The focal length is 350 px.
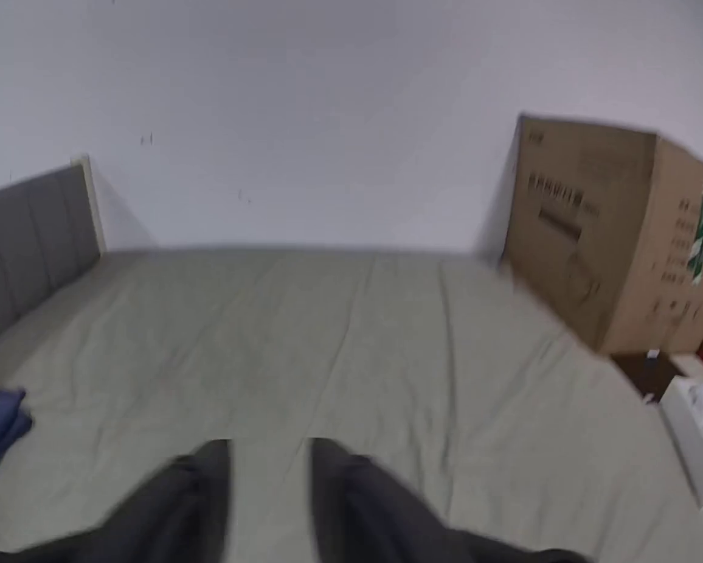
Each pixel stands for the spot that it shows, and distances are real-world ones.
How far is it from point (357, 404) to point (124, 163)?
1105 mm

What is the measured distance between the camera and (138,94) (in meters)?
0.89

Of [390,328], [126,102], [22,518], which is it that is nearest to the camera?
[22,518]

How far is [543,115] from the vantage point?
3.337 ft

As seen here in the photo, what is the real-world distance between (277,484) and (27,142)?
152.3 cm

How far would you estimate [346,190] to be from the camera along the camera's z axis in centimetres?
110.1

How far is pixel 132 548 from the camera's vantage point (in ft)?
0.14

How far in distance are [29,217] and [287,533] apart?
1.02 metres

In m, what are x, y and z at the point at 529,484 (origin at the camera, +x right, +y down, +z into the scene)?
(0.265, 0.268, 0.396)

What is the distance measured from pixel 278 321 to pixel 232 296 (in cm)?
16.8

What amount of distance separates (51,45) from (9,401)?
1272 mm

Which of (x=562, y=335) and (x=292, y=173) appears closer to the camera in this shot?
(x=562, y=335)

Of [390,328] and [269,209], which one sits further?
[269,209]

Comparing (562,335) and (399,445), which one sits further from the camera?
(562,335)

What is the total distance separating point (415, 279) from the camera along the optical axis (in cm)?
96.9

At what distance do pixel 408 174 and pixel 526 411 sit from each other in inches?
31.39

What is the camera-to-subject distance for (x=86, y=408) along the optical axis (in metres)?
0.42

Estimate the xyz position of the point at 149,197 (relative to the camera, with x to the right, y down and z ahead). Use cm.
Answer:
(-69.6, -31.1, 105.0)

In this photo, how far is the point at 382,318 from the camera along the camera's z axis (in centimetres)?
76.5

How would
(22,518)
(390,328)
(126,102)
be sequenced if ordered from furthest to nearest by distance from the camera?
(126,102) → (390,328) → (22,518)

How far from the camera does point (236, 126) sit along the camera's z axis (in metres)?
0.98

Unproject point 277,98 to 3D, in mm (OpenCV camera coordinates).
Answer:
(-203, -566, 960)

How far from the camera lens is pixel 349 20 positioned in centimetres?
86.9
